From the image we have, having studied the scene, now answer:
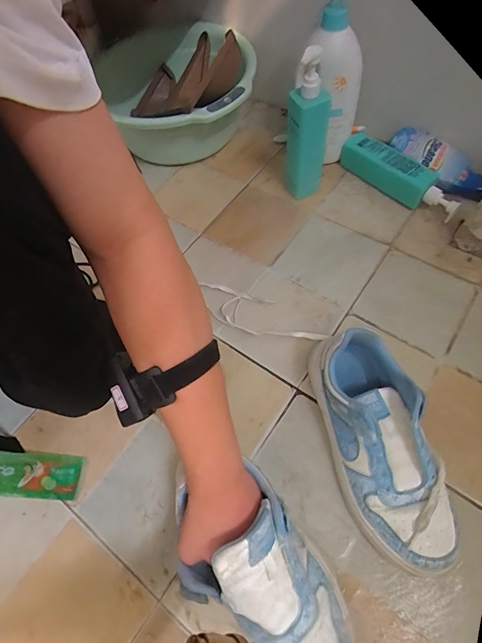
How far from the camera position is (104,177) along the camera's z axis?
0.224 m

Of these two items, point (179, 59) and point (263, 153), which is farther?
point (179, 59)

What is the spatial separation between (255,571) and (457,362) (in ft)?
1.327

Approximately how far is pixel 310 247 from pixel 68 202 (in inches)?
18.84

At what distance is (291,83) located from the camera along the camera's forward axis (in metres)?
0.741

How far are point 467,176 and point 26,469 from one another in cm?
88.5

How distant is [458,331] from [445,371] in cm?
7.7

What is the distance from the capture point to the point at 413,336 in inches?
20.76

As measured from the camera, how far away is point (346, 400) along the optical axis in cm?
38.8

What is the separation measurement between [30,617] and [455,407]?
1.946 feet

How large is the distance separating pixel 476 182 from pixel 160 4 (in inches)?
31.69

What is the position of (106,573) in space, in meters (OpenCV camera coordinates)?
(-0.161, 0.301, 0.412)

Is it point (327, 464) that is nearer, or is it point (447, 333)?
point (327, 464)

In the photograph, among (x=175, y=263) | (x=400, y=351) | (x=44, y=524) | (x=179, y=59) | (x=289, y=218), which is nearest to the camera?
(x=175, y=263)

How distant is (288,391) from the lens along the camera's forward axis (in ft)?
1.638

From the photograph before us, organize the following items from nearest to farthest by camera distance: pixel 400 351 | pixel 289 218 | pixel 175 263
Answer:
pixel 175 263, pixel 400 351, pixel 289 218

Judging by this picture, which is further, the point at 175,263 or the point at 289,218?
the point at 289,218

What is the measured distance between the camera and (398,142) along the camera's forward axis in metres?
0.690

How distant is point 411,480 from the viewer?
385 millimetres

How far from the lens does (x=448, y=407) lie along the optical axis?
48.1cm

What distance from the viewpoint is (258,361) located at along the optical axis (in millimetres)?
522

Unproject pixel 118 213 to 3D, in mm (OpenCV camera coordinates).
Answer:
(-86, -76, 242)

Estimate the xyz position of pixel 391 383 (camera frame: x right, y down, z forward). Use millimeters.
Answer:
(190, 79, 434)
